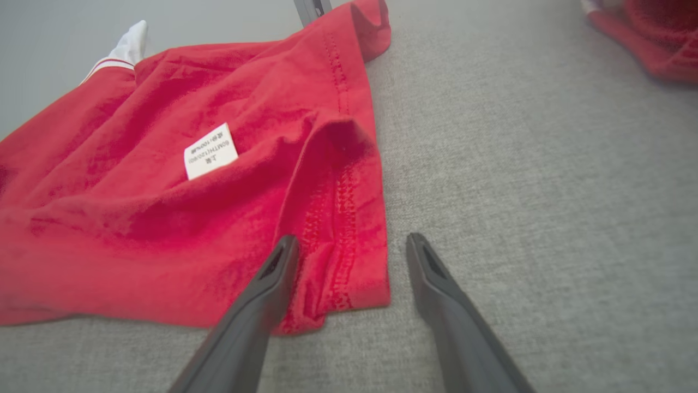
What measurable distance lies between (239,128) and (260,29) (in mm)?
572

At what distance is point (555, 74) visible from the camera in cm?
12.8

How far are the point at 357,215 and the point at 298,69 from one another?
0.093 meters

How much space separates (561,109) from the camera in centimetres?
11.4

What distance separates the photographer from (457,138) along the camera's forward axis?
0.119 metres

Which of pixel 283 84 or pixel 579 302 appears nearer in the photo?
pixel 579 302

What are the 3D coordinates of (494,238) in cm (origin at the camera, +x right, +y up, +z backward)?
(5.0, -0.7, -9.1)

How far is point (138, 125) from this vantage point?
0.613ft

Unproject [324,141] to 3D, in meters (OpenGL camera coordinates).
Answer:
(-0.009, 0.030, -0.107)

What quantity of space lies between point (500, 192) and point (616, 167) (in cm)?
4.2

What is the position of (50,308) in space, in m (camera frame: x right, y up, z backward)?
(-0.136, -0.042, -0.119)

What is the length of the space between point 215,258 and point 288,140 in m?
0.056

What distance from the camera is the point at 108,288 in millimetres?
112

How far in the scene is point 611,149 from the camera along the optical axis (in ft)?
0.321

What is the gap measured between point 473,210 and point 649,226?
53mm

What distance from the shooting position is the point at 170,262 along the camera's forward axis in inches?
4.55

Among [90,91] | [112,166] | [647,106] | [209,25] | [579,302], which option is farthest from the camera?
[209,25]

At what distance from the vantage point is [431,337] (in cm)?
8.1

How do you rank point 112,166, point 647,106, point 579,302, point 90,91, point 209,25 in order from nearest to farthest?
point 579,302
point 647,106
point 112,166
point 90,91
point 209,25

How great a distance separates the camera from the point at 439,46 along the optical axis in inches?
6.74

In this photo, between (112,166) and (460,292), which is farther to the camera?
(112,166)

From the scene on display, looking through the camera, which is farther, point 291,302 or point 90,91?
point 90,91

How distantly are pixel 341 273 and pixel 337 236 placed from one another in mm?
16
